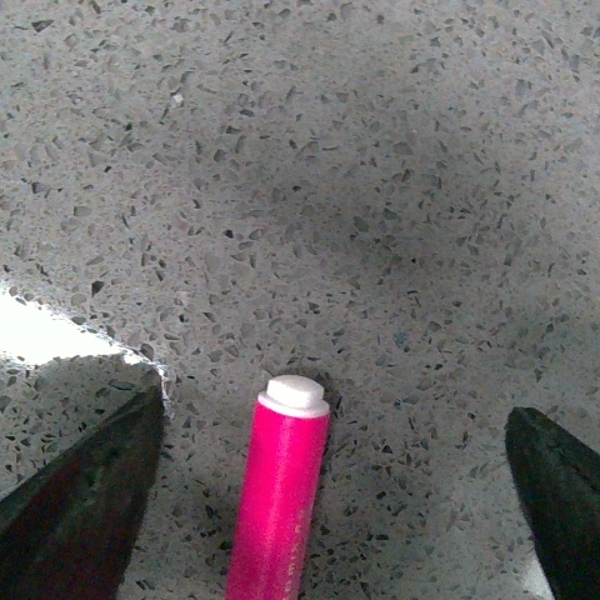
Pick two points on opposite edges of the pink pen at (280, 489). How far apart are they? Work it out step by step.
Physical size ≈ 1.4 cm
Edges: (244, 484), (316, 495)
Size in pixels = √((316 - 244)² + (495 - 484)²) = 73 px
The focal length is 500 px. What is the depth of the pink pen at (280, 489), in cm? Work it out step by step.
Depth = focal length · physical size / size in pixels = 500 · 1.4 / 73 = 9.6 cm
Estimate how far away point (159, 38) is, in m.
0.097
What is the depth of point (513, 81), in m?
0.112
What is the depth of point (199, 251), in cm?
10.0
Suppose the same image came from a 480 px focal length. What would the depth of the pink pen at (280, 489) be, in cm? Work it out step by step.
Depth = focal length · physical size / size in pixels = 480 · 1.4 / 73 = 9.2 cm
